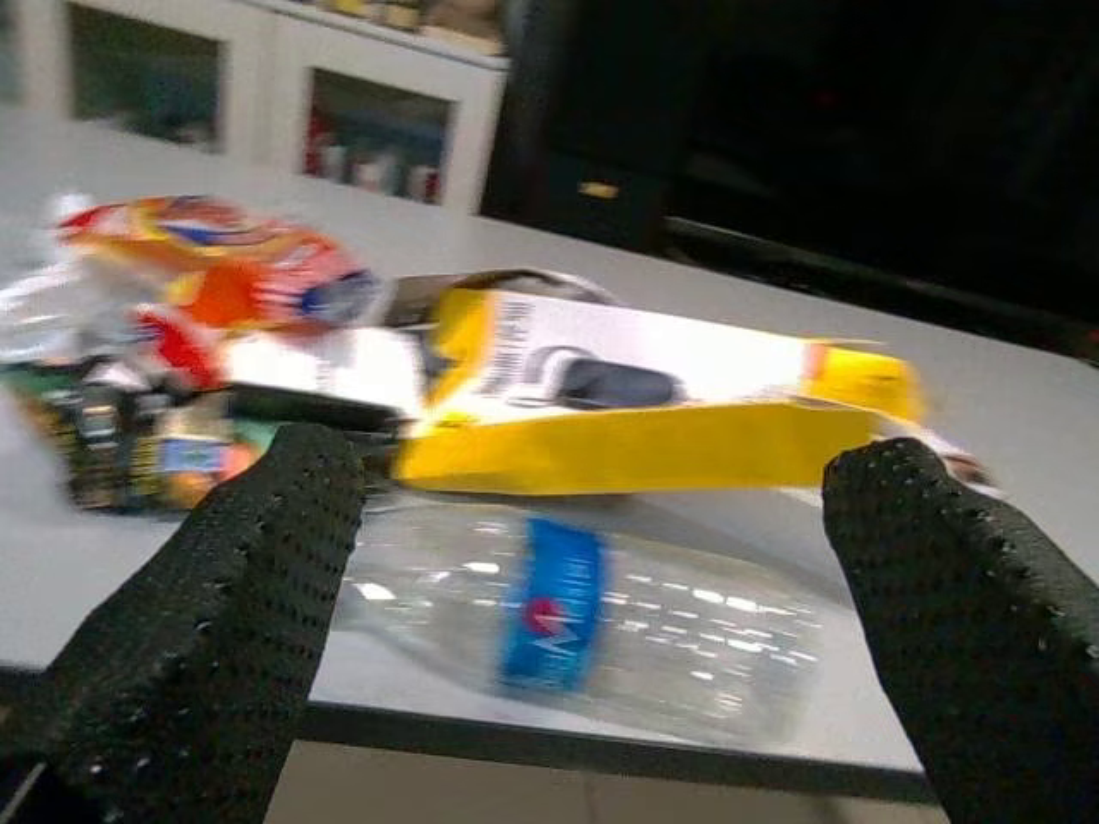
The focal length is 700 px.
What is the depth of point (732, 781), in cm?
21.4
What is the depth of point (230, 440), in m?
0.238
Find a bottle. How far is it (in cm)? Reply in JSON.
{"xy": [665, 639], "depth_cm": 21.6}
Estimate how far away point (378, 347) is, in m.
0.312
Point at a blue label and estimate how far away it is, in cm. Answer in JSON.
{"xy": [555, 622], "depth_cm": 18.4}
